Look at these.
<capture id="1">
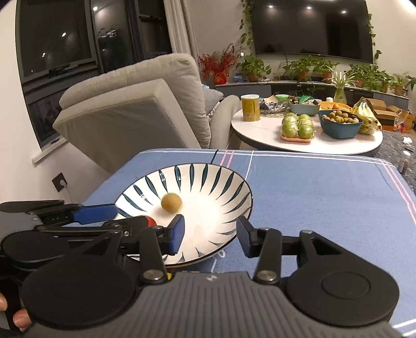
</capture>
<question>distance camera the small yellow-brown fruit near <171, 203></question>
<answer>Approximately 25.3 centimeters</answer>
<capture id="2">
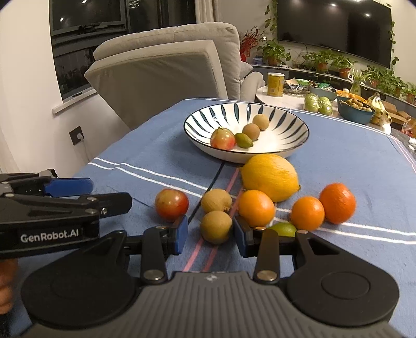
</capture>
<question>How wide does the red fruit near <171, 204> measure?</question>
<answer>Approximately 3.2 centimeters</answer>
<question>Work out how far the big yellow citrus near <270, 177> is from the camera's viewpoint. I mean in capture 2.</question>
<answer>Approximately 17.0 centimeters</answer>
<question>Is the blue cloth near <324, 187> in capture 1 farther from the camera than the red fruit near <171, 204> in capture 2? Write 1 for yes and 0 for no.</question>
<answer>1</answer>
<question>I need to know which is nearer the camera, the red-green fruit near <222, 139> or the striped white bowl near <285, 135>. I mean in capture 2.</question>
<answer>The red-green fruit</answer>
